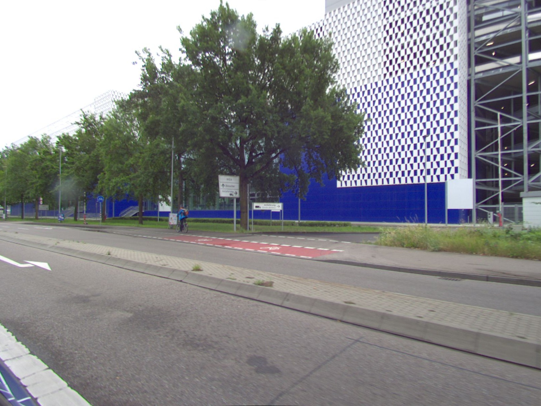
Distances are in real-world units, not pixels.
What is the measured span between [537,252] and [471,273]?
3.27 m

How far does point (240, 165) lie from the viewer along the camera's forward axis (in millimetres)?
24795

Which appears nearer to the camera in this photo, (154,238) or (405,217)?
(154,238)

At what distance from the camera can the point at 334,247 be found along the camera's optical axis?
1484cm

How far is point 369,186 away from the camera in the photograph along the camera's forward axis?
43517 mm

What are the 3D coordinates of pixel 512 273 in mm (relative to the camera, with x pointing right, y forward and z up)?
(6007, 8506, -1701)

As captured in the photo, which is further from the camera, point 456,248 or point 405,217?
point 405,217

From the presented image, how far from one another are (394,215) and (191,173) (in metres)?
25.1

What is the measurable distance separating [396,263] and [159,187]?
28.8m

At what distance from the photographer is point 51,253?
11.5 m

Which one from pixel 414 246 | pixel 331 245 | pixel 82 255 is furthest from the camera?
pixel 331 245

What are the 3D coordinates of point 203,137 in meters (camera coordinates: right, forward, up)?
(-4.23, 21.08, 4.00)

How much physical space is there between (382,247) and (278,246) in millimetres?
4541

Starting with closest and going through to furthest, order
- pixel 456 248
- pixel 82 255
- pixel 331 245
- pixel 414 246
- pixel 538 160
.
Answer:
pixel 82 255
pixel 456 248
pixel 414 246
pixel 331 245
pixel 538 160

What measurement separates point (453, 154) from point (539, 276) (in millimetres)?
33124

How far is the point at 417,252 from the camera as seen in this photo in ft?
41.1

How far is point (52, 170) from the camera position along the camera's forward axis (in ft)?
155

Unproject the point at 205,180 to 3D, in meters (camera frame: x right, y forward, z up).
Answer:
(-5.61, 28.86, 1.89)

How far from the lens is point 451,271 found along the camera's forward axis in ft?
29.1

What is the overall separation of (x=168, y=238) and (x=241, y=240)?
560cm

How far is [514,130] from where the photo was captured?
4321 centimetres

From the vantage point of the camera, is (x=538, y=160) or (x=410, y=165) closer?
(x=410, y=165)

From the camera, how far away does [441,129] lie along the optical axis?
126 ft
